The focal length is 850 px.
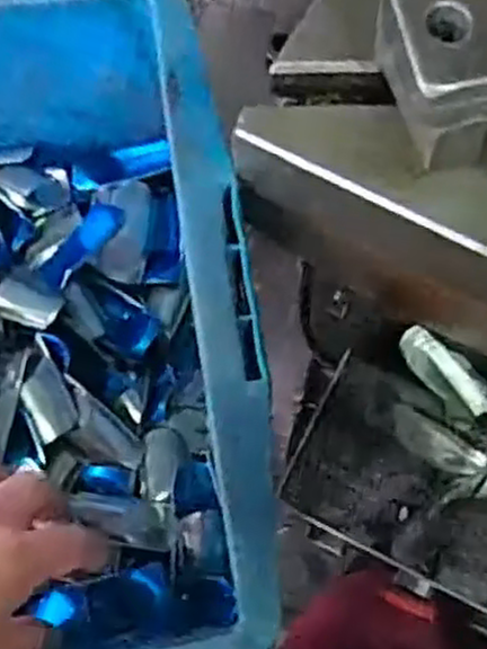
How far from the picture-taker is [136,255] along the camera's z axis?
565mm

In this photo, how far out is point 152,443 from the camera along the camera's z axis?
1.650 feet

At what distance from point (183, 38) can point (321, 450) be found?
9.02 inches

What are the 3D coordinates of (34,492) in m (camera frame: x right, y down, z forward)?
(-0.094, 0.077, 0.391)

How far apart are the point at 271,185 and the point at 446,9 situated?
0.392 ft

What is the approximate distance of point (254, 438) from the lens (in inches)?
15.23

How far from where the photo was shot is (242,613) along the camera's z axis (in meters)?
0.363

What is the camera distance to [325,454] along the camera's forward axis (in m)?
0.480

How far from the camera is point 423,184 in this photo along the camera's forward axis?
0.380 metres

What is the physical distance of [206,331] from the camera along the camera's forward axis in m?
0.401

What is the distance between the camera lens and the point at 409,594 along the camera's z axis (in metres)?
0.524

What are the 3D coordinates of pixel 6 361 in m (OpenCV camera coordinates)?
(-0.135, 0.022, 0.505)

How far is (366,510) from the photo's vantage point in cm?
47.2

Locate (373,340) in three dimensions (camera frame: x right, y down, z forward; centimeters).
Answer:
(8.0, 1.0, 51.7)

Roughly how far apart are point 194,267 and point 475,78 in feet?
0.508

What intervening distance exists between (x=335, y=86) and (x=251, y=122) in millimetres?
46

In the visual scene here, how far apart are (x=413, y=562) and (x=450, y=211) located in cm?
20.4
